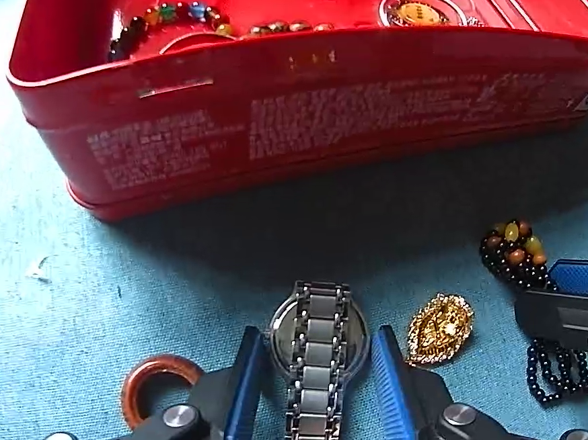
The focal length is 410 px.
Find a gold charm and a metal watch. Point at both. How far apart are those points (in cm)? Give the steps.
Gold charm: at (443, 324), depth ≈ 13.1 cm
Metal watch: at (319, 336), depth ≈ 12.0 cm
Gap in the image plane ≈ 4.1 cm
Depth gap = 13.1 - 12.0 = 1.1 cm
Straight-line distance = √(gap in the image plane² + depth gap²) = √(4.1² + 1.1²) = 4.2 cm
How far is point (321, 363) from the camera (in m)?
0.118
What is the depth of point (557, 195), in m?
0.170
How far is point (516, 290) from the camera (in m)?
0.146
